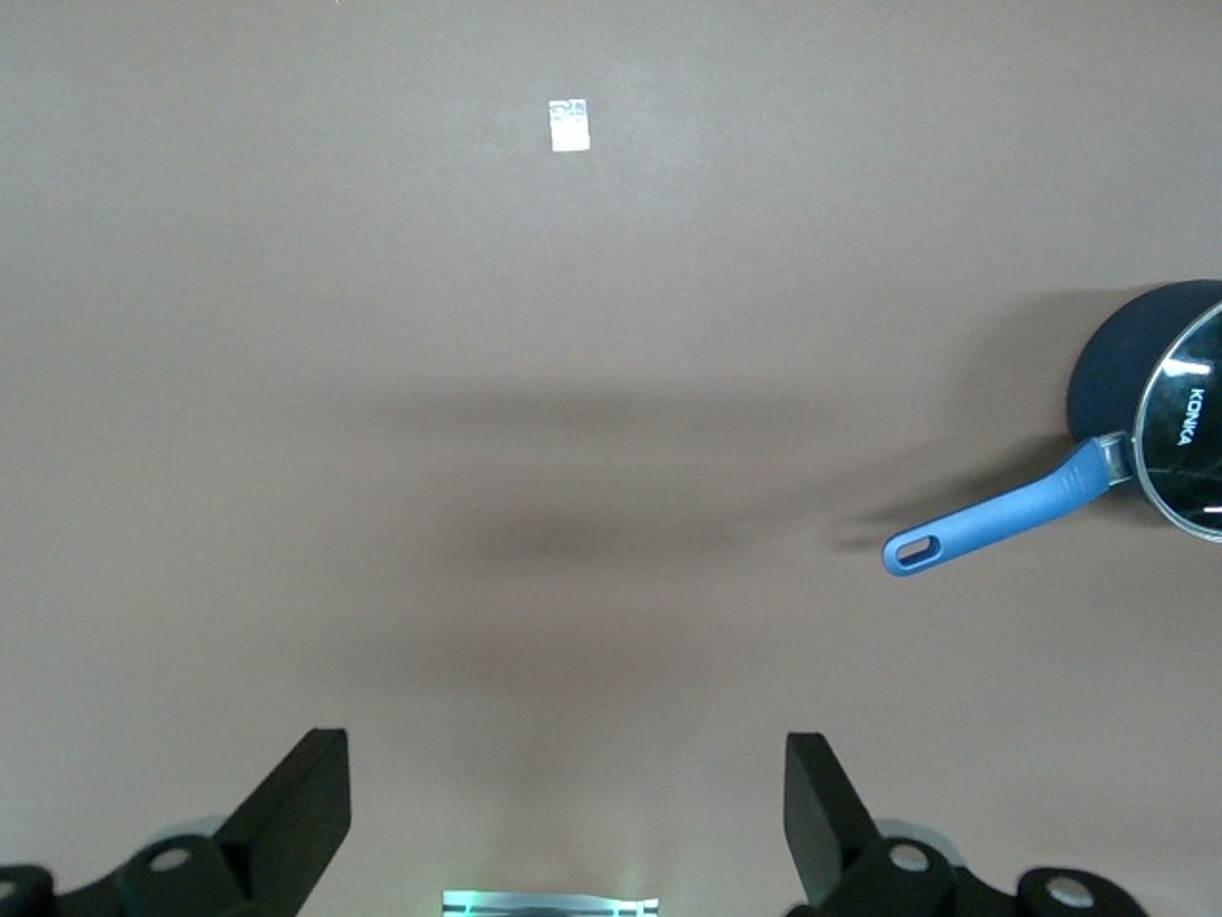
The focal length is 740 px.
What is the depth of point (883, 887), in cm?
9.8
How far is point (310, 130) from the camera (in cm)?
47.9
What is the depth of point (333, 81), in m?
0.47
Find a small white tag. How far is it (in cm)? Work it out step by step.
Location: (569, 123)
Edge pixels: (569, 100), (569, 151)
Size in pixels = 151 - 100 = 51 px
Physical size ≈ 3.2 cm
Distance = focal length * physical size / size in pixels = 740 * 3.2 / 51 = 46.4 cm
